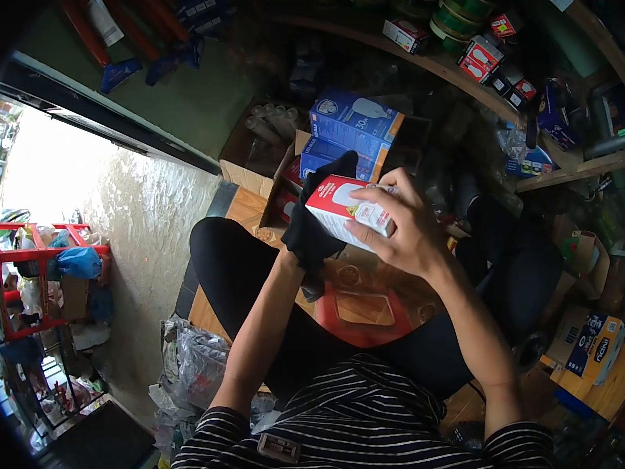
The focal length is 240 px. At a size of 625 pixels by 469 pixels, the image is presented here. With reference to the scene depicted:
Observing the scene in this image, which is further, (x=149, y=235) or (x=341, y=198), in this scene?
(x=149, y=235)

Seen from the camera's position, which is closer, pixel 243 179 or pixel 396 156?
pixel 396 156

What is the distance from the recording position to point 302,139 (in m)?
0.651

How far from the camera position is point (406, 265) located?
10.77 inches

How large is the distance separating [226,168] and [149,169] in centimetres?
73.9

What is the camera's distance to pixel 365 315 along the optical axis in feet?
3.102

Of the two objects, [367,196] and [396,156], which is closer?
[367,196]

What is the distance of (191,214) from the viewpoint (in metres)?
1.072

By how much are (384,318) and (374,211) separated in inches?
31.50

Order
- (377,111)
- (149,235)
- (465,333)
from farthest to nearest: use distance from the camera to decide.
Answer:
1. (149,235)
2. (377,111)
3. (465,333)

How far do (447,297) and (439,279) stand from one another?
0.103ft

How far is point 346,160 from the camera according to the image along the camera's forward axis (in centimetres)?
40.0

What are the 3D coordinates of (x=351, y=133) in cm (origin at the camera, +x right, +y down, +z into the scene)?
(8.3, -22.4, 49.1)

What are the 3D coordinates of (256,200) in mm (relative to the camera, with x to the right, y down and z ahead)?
(-237, -145, 996)

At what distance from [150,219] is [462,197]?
144.9 centimetres

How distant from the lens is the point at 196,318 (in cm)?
102.4

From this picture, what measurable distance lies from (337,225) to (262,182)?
1.704 feet

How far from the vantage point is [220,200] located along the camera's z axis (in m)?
1.019

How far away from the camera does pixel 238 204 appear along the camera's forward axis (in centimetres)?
100.7

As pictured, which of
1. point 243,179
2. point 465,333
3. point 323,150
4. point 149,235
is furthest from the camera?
point 149,235

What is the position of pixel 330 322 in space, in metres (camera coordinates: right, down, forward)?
(0.042, 0.216, 0.560)

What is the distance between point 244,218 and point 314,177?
0.733 metres

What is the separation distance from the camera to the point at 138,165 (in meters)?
1.123
